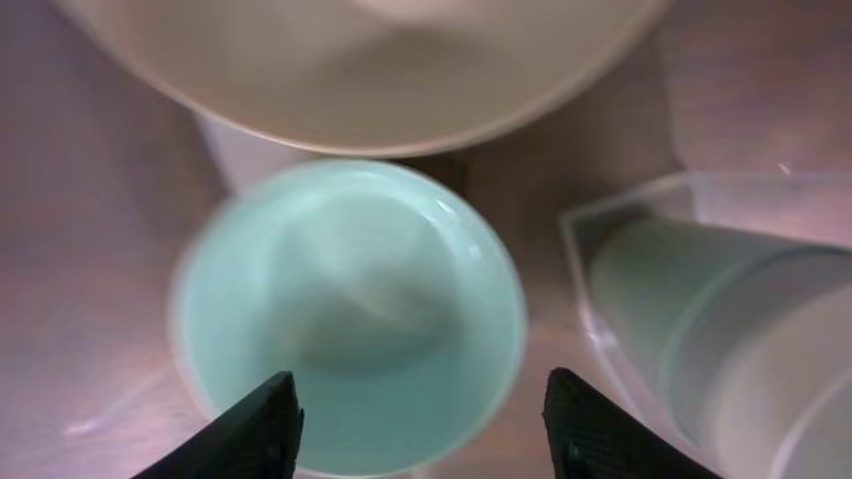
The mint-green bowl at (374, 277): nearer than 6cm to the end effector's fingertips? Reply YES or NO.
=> NO
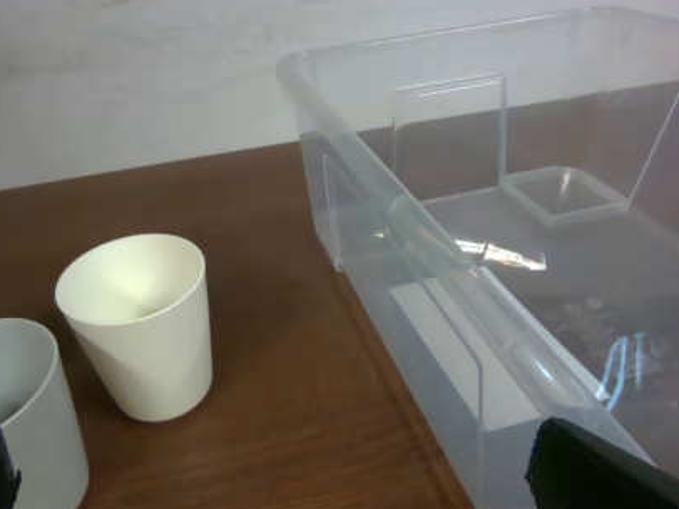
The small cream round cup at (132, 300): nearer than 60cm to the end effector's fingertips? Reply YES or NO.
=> YES
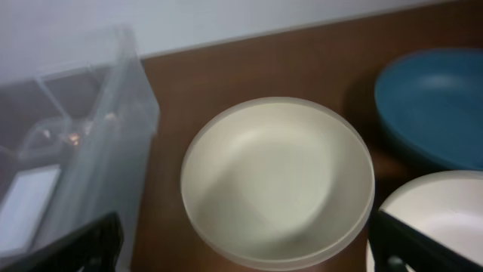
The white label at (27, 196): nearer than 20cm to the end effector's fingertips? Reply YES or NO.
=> NO
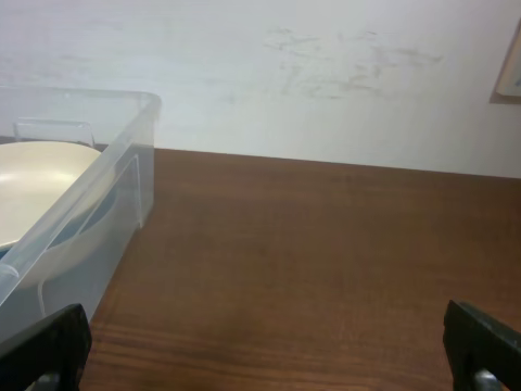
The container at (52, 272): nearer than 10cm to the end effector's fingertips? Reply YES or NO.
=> NO
